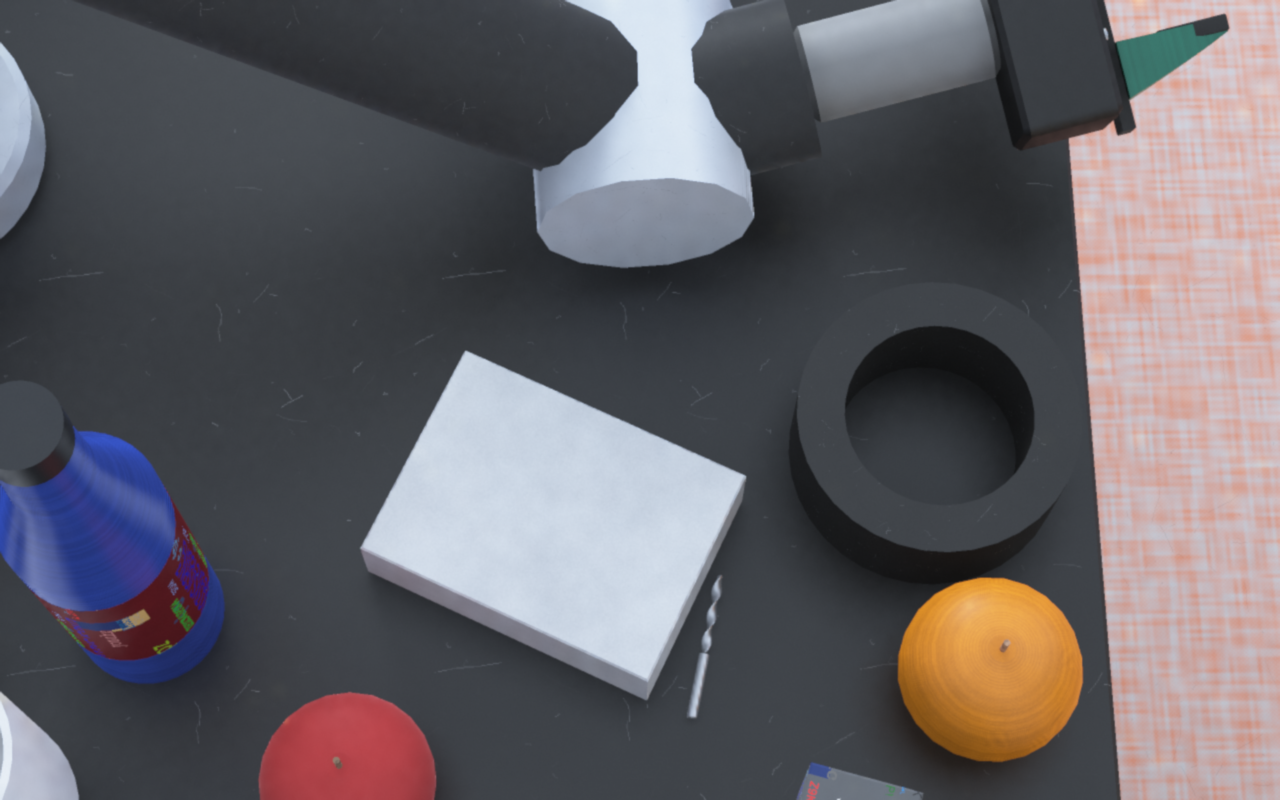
The camera sees the bottle at (102,542) at a depth of eighty-one centimetres.
The distance between the lens and the spot at pixel (1230,537) is one hundred seventy-four centimetres.
The z-distance from the camera to the box at (554,524) is ninety-four centimetres.
Between the spot at pixel (1104,536) and the spot at pixel (1117,99), the lens is nearest to the spot at pixel (1117,99).
The depth of the spot at pixel (1181,693) is one hundred seventy centimetres.
Comparing the spot at pixel (249,25) with the spot at pixel (19,92), the object at greater depth is the spot at pixel (19,92).
The bottle at (102,542) and the box at (554,524) sit about twenty centimetres from each other.
